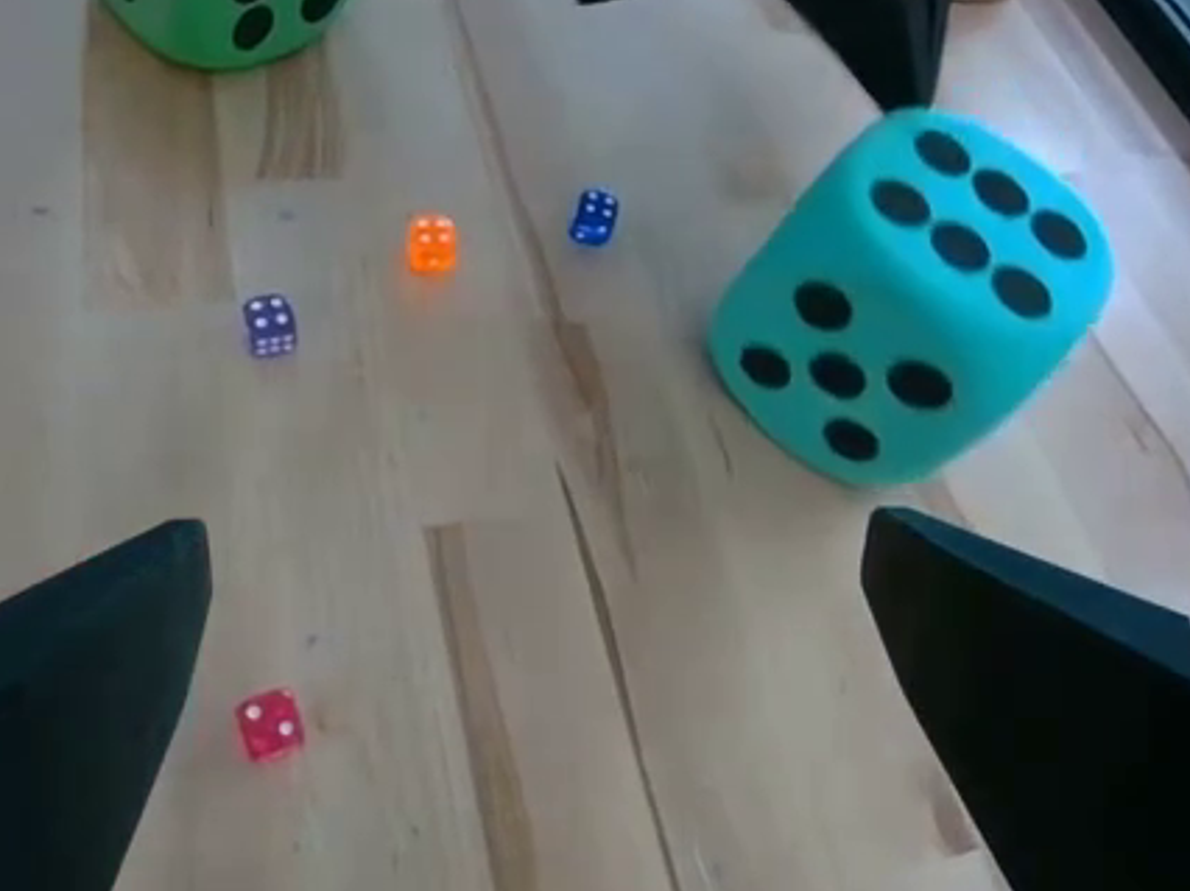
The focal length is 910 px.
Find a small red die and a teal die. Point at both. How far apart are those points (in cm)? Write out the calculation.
Small red die: pixel (269, 722), depth ~ 21.3 cm
Teal die: pixel (914, 300), depth ~ 22.5 cm
Difference across the image ~ 18.7 cm
Depth difference = 22.5 - 21.3 = 1.2 cm
Distance = sqrt(difference across the image**2 + depth difference**2) = sqrt(18.7**2 + 1.2**2) = 18.7 cm
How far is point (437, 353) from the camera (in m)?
0.284
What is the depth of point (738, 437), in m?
0.291
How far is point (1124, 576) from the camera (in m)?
0.294
